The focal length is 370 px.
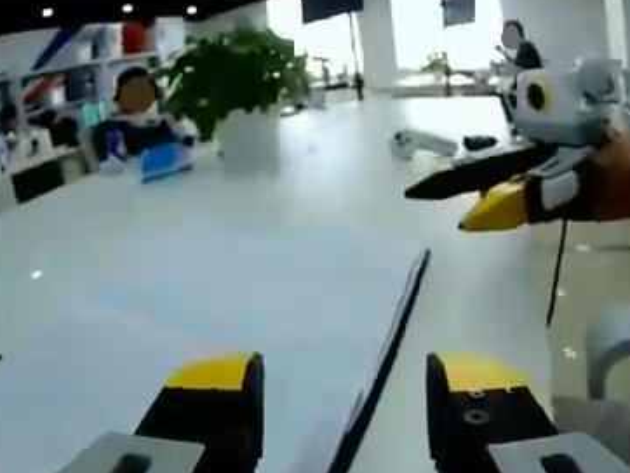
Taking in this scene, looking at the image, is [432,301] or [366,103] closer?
[432,301]

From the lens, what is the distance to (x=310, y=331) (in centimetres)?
26.4

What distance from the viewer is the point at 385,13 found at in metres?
4.57

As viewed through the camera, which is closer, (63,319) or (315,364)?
(315,364)

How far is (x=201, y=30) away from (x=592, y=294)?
685.4 centimetres

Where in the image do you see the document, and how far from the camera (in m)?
[148,326], 0.285 m

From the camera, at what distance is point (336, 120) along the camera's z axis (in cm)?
130.3

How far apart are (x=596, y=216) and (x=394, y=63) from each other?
17.028 ft

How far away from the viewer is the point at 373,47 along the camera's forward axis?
15.735 feet

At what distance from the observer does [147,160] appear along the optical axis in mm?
805

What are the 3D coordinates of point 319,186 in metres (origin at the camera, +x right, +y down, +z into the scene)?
(0.007, -0.079, 0.586)

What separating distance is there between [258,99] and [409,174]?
35.0 centimetres

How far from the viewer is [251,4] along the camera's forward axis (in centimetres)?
524.5

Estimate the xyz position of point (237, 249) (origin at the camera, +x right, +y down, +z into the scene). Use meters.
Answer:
(-0.086, 0.015, 0.405)

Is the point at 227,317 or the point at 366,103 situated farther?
the point at 366,103

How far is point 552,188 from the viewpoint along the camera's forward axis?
0.701 feet

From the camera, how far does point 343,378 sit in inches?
8.51

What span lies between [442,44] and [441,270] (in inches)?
202.43
